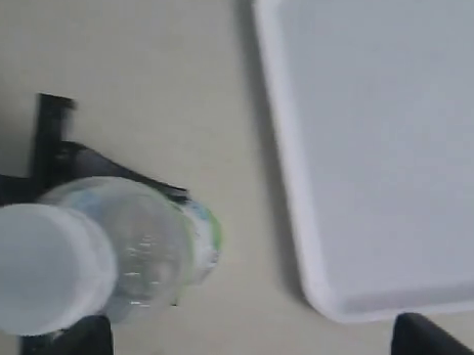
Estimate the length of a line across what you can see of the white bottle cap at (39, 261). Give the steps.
Actual span ≈ 3.7 cm
Edge pixels: (39, 205), (39, 334)
Span in pixels = 334 - 205 = 129 px
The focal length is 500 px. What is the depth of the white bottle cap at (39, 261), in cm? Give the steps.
Distance = focal length · actual span / span in pixels = 500 · 3.7 / 129 = 14.3 cm
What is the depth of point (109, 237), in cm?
16.9
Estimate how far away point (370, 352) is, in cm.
36.4
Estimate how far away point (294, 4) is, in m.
0.378
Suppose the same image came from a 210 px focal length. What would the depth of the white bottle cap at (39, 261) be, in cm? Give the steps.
Distance = focal length · actual span / span in pixels = 210 · 3.7 / 129 = 6.0 cm
